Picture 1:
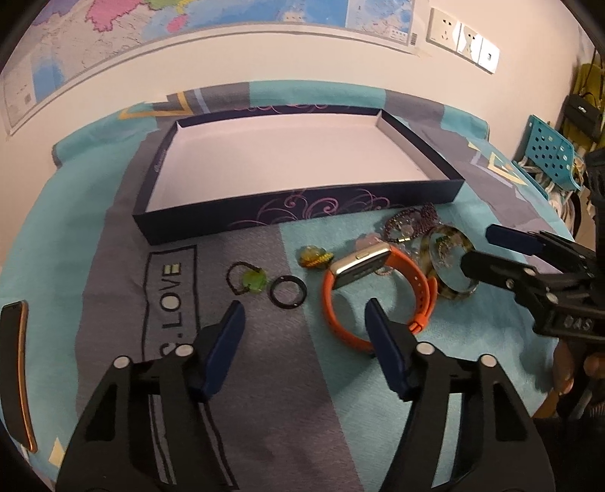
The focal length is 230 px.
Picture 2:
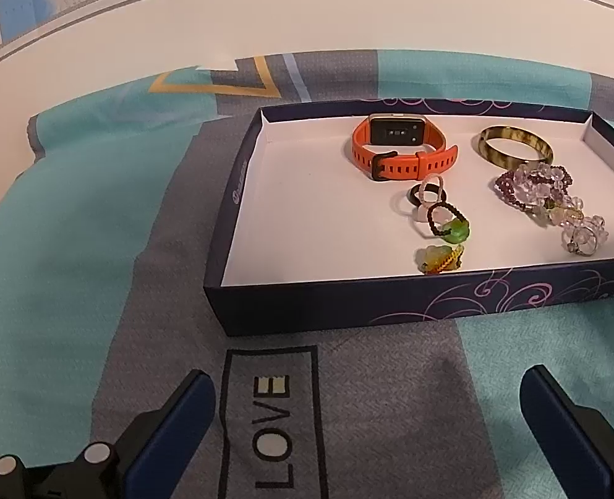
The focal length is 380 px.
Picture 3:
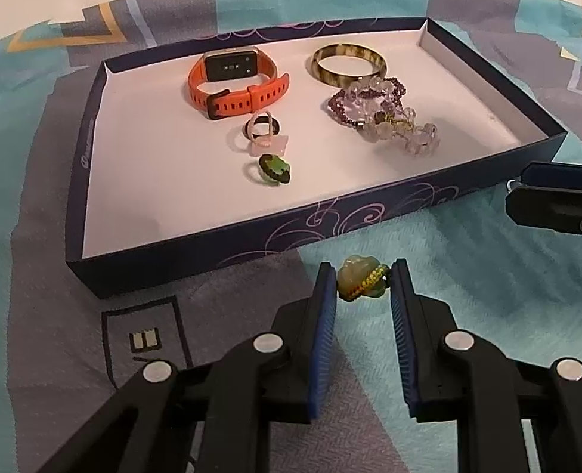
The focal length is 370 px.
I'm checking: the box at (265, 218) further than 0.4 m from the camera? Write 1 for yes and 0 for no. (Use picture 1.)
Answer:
0
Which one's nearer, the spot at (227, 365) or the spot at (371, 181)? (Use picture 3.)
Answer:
The spot at (227, 365)
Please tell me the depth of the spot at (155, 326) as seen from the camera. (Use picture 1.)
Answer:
Roughly 0.11 m
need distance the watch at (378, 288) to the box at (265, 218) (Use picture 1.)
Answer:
Roughly 0.09 m
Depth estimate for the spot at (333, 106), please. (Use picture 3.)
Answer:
Roughly 0.23 m
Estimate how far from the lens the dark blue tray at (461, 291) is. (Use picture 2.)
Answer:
Roughly 0.14 m
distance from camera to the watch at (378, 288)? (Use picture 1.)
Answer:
Roughly 0.15 m
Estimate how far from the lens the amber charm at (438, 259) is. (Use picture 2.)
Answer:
Roughly 0.17 m
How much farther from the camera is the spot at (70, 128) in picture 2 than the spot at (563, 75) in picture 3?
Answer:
0.09 m
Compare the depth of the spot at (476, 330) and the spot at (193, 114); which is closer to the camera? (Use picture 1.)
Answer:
The spot at (476, 330)
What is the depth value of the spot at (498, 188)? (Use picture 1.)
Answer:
Roughly 0.26 m
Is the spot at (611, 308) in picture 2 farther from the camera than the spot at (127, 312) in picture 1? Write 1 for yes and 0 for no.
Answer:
1
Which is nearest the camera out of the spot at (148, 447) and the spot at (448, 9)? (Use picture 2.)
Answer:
The spot at (148, 447)
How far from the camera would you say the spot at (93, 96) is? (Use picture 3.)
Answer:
Roughly 0.21 m
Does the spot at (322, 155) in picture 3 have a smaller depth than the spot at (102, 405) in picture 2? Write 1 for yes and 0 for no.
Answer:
0
